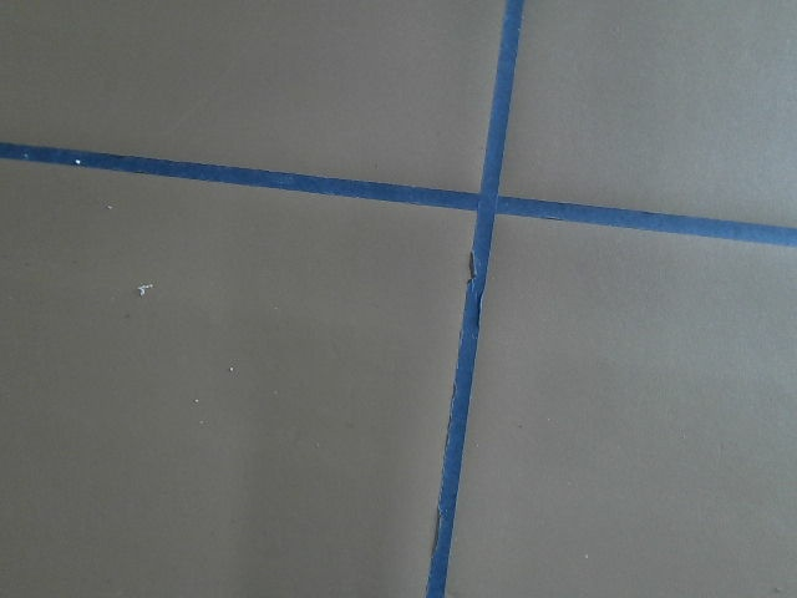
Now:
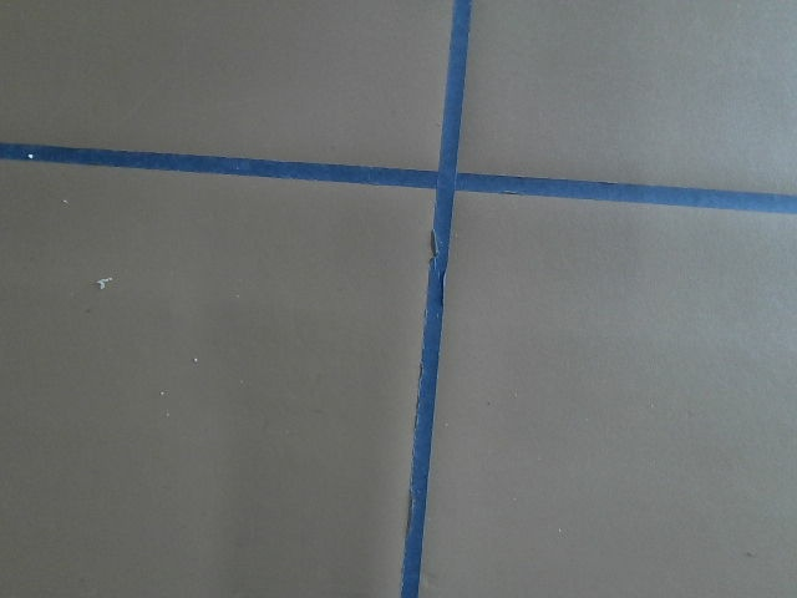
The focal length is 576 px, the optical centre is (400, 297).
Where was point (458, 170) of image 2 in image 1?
[500, 193]
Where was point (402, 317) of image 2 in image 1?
[438, 336]
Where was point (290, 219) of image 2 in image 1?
[331, 235]
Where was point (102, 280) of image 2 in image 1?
[143, 287]
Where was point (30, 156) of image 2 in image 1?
[77, 162]
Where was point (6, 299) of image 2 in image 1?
[48, 301]
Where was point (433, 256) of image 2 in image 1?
[471, 277]
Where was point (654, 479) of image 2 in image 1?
[683, 509]
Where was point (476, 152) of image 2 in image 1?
[518, 176]
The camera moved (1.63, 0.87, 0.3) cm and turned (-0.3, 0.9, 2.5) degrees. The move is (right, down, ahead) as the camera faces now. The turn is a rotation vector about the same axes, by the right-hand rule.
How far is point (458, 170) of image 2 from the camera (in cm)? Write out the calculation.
In image 1: (500, 193)
Lens distortion: small
Without the rotation = (500, 193) rotated by (0.3, -0.9, -2.5) degrees = (486, 186)
Shift in x = 486 - 458 = 28 px
Pixels from centre = 486 - 400 = 86 px
Depth = (focal length * move right - pixels from centre * move ahead) / shift = (576 * 1.63 - 86 * 0.3) / 28 = (938.88 - 25.8) / 28 = 913.08 / 28 = 32.6 cm
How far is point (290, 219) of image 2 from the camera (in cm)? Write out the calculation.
In image 1: (331, 235)
Lens distortion: small
Without the rotation = (331, 235) rotated by (0.3, -0.9, -2.5) degrees = (319, 235)
Shift in x = 319 - 290 = 29 px
Pixels from centre = 319 - 400 = -81 px
Depth = (focal length * move right - pixels from centre * move ahead) / shift = (576 * 1.63 - (-81) * 0.3) / 29 = (938.88 - (-24.3)) / 29 = 963.18 / 29 = 33.2 cm
